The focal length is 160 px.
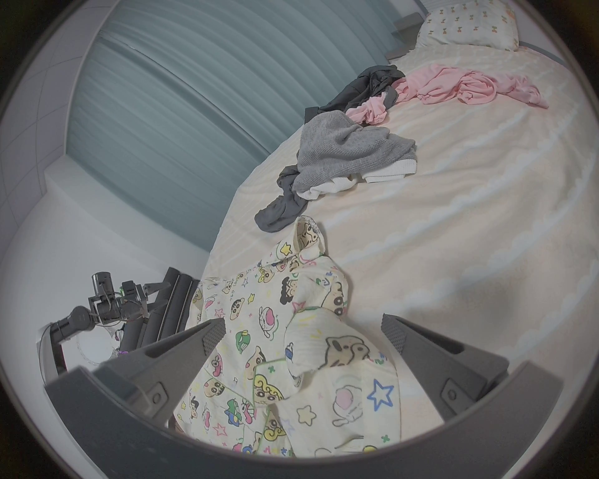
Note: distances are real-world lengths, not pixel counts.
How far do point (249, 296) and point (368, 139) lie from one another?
0.355 metres

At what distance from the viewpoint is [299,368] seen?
0.385 ft

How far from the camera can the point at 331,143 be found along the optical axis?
239mm

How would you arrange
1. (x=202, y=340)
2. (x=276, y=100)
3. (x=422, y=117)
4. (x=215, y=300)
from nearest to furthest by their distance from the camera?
(x=202, y=340) → (x=422, y=117) → (x=215, y=300) → (x=276, y=100)

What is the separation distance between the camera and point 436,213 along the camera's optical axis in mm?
144

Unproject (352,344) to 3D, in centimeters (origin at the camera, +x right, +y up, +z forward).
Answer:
(4.7, -9.1, 12.3)

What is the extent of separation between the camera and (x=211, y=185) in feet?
4.868

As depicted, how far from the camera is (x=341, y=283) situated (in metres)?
0.174

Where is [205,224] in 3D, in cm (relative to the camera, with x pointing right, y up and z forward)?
(-117.4, 18.7, 184.6)

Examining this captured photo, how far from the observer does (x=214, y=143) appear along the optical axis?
1182mm

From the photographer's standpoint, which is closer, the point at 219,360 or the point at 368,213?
the point at 368,213

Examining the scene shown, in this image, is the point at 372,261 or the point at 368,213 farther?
the point at 368,213

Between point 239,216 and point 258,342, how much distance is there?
1.918ft

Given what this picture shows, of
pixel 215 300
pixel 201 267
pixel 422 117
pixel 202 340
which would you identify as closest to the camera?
pixel 202 340

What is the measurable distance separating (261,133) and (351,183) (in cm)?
126.5

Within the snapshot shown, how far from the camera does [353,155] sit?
0.746 ft

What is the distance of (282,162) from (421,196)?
61.0 cm

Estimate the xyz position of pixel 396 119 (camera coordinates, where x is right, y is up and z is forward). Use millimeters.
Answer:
(220, 273, 278)

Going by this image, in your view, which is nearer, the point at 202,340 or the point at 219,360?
the point at 202,340

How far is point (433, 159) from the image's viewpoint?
0.174 m

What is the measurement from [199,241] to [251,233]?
1.974m

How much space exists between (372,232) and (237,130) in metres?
1.424

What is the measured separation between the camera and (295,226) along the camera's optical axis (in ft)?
0.815
